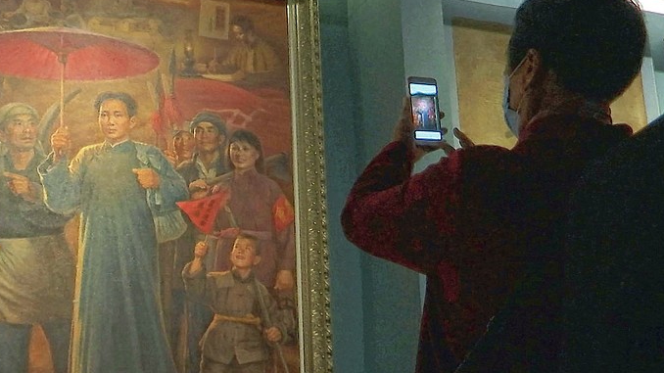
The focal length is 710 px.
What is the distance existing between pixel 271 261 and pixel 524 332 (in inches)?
64.6

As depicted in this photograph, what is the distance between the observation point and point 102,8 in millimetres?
2618

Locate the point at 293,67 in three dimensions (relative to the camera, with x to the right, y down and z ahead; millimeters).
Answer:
(-156, -477, 2862)

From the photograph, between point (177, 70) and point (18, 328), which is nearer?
point (18, 328)

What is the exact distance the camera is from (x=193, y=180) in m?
2.61

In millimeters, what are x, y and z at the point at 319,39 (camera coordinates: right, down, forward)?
(-52, -604, 2958)

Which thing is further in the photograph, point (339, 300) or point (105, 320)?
point (339, 300)

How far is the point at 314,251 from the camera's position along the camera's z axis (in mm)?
2692

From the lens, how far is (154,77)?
2635 mm

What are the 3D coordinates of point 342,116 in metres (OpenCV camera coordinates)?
(0.04, -0.30, 3.02)

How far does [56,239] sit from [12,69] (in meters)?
0.62

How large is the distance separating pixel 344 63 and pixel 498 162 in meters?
2.02

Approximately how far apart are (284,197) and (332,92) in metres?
0.57

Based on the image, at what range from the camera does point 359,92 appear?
3.03 meters

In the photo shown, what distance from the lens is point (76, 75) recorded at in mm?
2522

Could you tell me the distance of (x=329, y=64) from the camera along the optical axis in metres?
3.07

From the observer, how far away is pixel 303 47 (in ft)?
9.46

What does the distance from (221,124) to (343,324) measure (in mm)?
911

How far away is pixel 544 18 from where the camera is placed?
1.29 meters

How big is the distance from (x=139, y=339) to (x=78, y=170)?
0.62 meters
